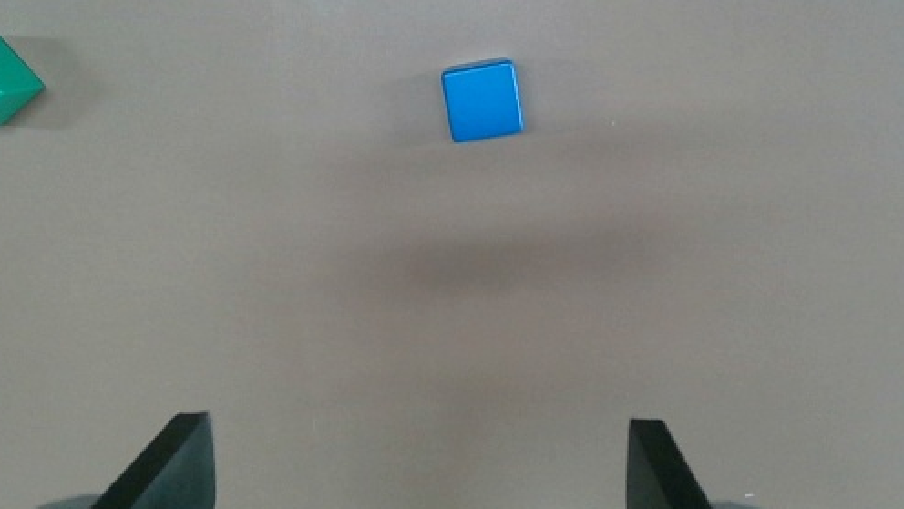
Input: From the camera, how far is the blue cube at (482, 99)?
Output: about 48.8 cm
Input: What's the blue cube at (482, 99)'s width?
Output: about 4.9 cm
